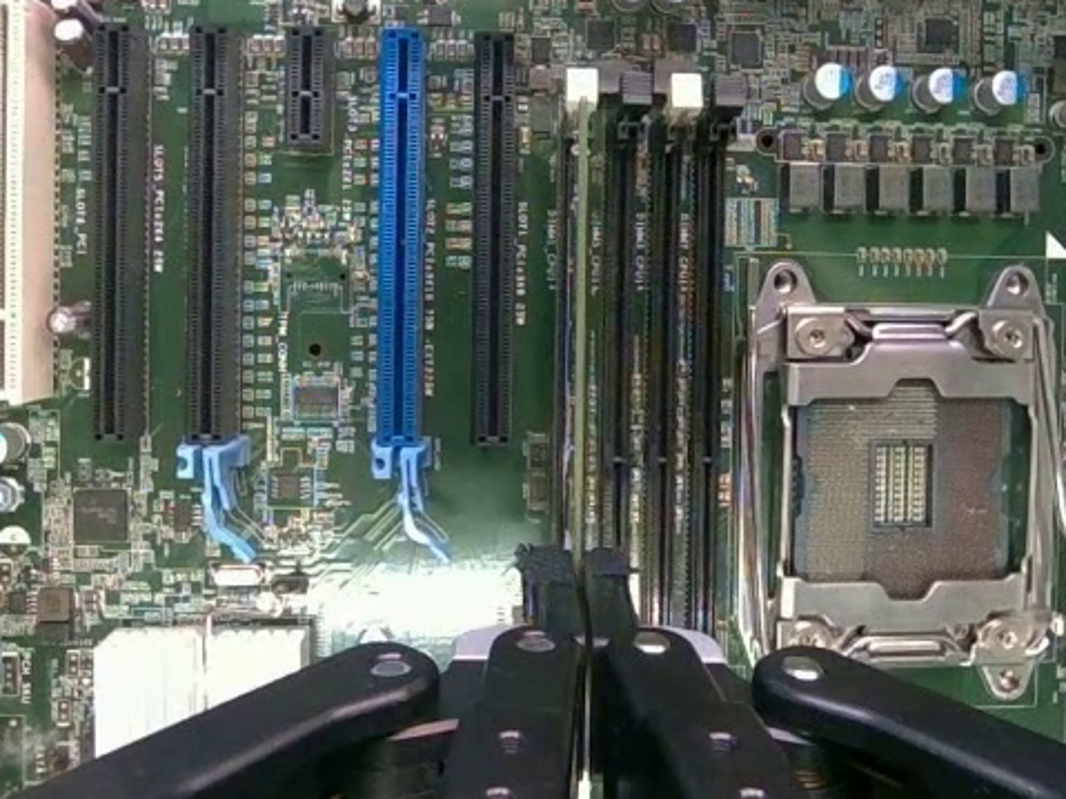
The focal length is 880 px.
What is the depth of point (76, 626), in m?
0.195
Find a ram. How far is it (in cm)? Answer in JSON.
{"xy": [579, 337], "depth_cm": 19.3}
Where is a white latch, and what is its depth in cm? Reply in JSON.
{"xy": [584, 90], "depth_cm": 18.2}
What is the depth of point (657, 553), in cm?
20.1
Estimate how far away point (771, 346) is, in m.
0.201
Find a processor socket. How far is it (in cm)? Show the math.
Pixel: (902, 479)
Endpoints: (905, 661), (915, 307)
Size in pixels = sqrt((915 - 905)^2 + (661 - 307)^2) = 354 px
True size: about 8.2 cm
Depth = focal length * true size / size in pixels = 880 * 8.2 / 354 = 20.4 cm
